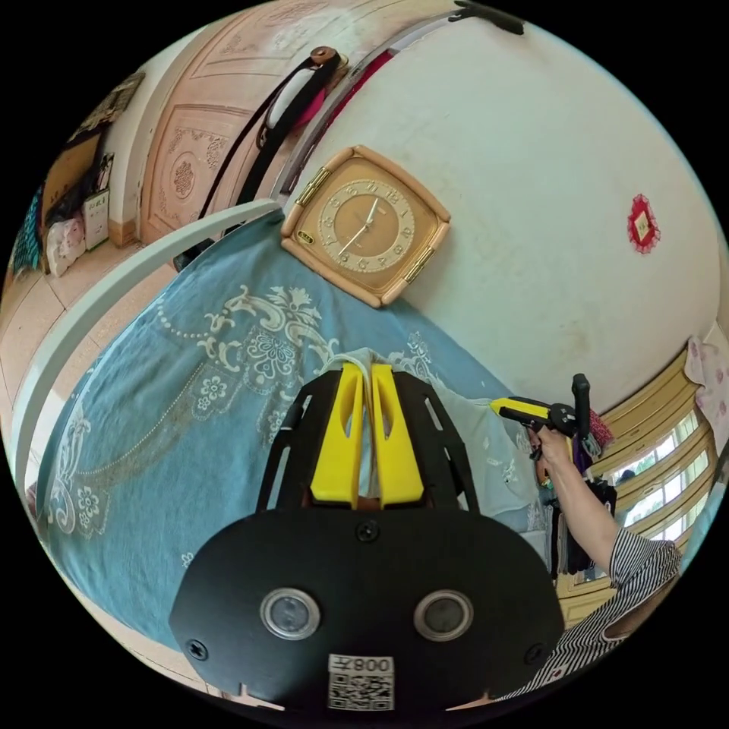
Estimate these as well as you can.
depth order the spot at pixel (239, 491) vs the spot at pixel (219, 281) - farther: the spot at pixel (219, 281)
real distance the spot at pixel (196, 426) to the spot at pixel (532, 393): 121.3 cm
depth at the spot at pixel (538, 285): 49.6 cm
